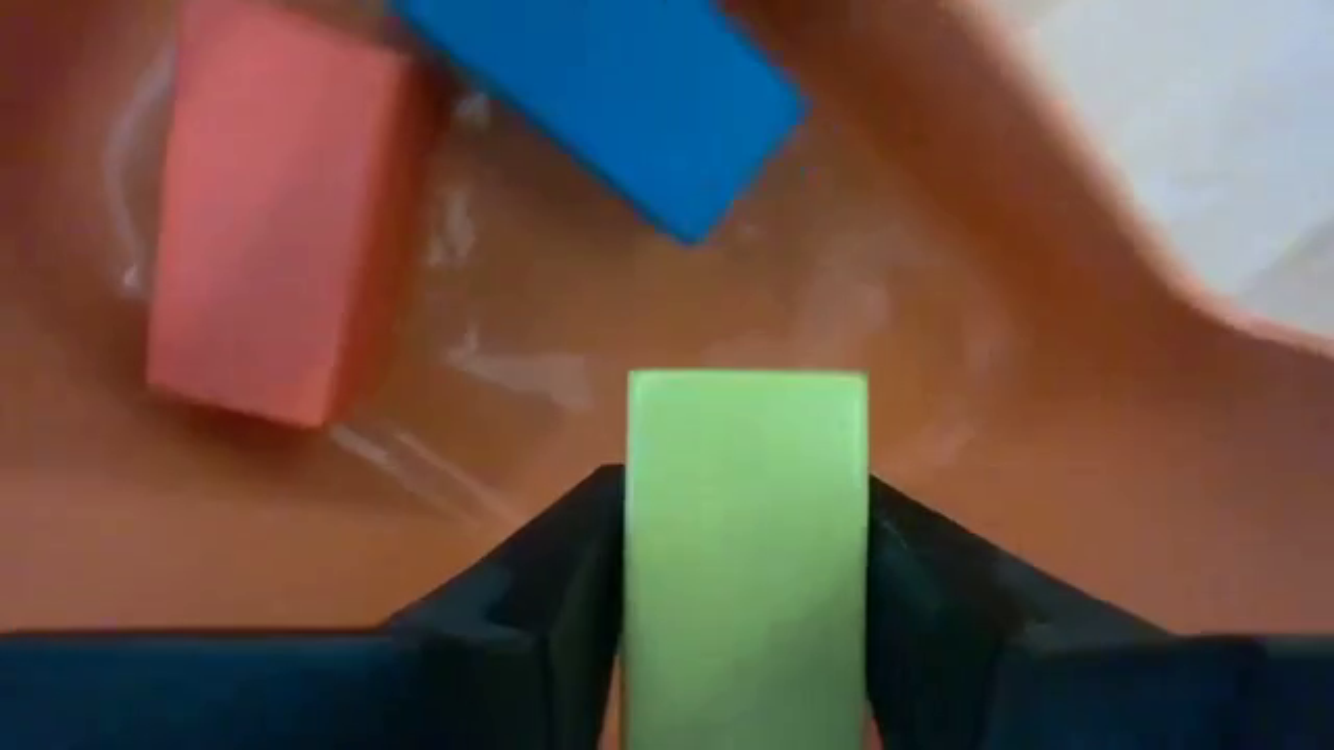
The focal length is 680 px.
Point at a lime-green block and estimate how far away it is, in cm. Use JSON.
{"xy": [747, 438], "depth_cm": 8.2}
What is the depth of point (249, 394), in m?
0.114
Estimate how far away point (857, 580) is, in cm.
8.1
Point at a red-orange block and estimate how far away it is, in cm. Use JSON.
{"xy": [303, 126], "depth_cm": 10.1}
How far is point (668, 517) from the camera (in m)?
0.082
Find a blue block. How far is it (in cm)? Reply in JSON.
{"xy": [636, 76], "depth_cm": 10.4}
